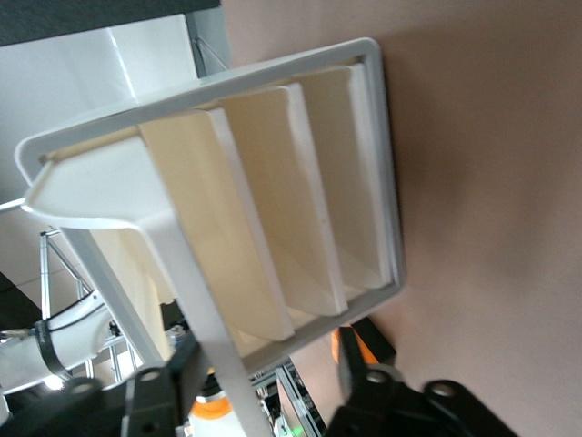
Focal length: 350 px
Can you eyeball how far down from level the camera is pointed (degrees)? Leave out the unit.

18

